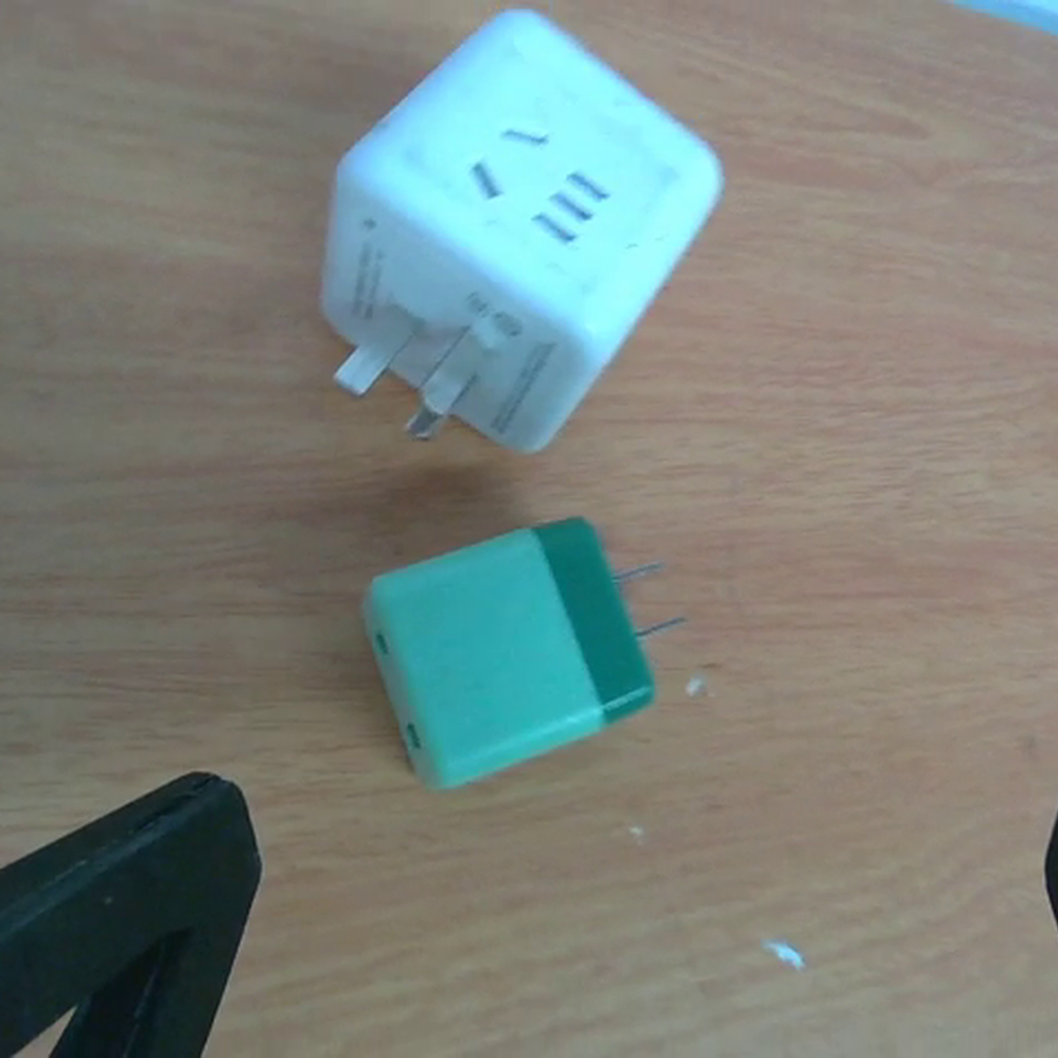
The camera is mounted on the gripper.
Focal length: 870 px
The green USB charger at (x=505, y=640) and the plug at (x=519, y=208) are 7.7 cm apart.
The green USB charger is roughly 4.6 cm across.
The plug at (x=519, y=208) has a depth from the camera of 15.0 cm.
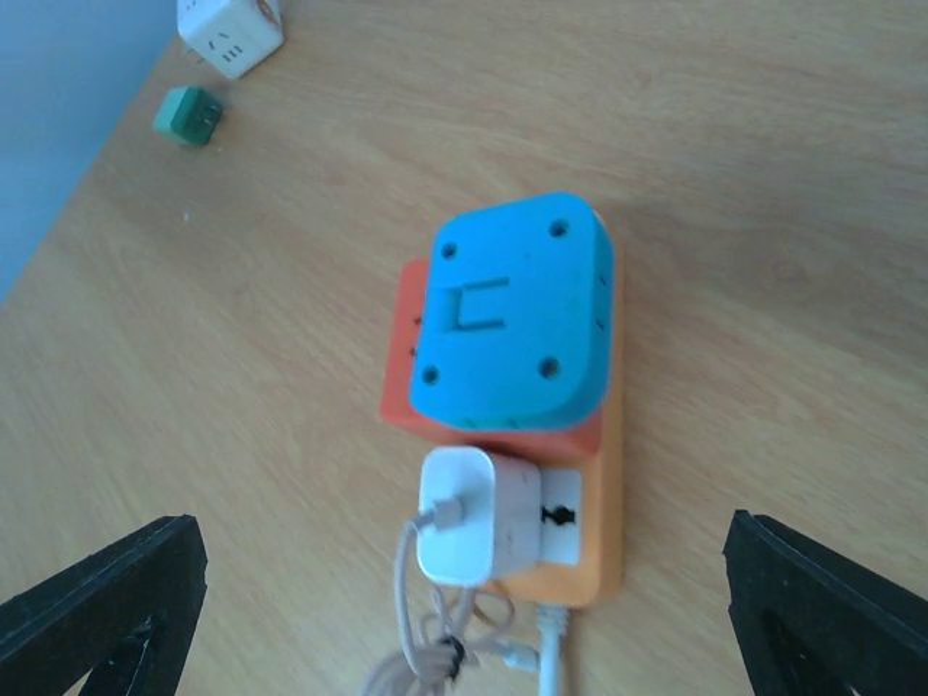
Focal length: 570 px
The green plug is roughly 4.7 cm across.
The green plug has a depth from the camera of 44.8 cm.
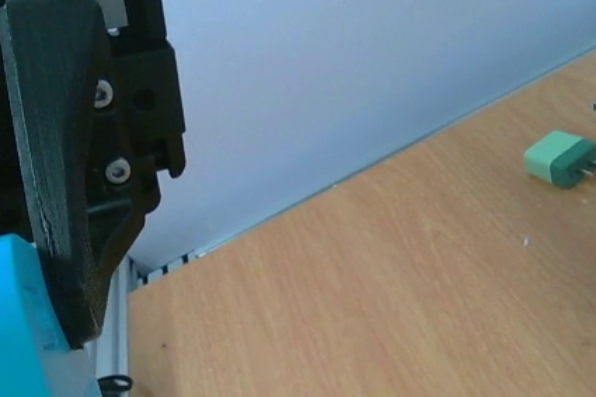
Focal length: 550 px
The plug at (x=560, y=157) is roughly 5.2 cm across.
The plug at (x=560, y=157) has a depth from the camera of 47.0 cm.
